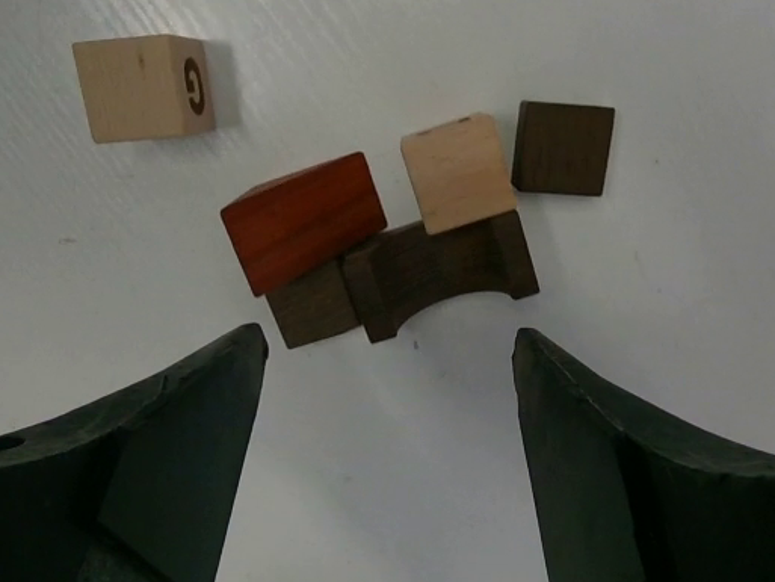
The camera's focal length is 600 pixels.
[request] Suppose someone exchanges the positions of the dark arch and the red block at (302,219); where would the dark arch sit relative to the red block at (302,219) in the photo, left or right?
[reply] left
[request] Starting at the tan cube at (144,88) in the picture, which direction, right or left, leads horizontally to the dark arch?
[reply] right
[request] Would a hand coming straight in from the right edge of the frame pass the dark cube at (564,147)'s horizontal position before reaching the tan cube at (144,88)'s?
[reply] yes
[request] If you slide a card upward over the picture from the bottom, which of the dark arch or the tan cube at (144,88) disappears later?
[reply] the tan cube
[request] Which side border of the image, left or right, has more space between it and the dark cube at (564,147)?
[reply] left
